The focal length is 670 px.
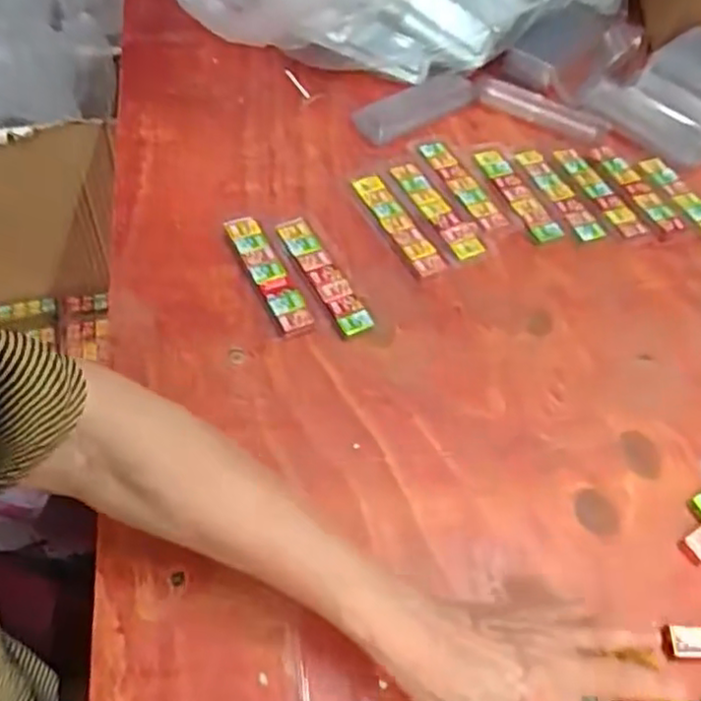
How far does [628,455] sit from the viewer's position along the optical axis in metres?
0.463

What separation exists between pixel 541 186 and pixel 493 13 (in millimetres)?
219

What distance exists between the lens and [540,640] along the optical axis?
0.348m

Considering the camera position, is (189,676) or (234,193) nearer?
(189,676)

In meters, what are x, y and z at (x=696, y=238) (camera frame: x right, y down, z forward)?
(0.307, -0.099, 0.595)

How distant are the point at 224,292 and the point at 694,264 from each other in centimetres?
40.2

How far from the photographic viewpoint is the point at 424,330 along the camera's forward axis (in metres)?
0.510

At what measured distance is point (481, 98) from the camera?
67.9cm

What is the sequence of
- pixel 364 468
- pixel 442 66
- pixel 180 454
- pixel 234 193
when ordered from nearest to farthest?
pixel 180 454 < pixel 364 468 < pixel 234 193 < pixel 442 66

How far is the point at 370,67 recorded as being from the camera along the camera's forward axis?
68.4cm

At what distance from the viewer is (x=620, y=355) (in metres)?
0.516

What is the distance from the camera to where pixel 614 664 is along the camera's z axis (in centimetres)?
34.8

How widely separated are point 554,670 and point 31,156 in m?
0.684

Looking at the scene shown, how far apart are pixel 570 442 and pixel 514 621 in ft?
0.500

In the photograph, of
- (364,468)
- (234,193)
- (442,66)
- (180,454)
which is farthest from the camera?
(442,66)

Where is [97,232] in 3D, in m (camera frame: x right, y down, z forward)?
(-0.287, -0.134, 0.762)

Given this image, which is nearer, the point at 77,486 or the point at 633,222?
the point at 77,486

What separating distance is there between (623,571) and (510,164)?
1.217 feet

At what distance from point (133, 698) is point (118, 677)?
0.55 inches

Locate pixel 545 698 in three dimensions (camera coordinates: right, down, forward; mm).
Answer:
(95, 169, 326)

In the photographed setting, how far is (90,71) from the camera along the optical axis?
977mm

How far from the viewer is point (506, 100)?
0.683m

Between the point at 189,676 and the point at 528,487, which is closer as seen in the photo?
the point at 189,676
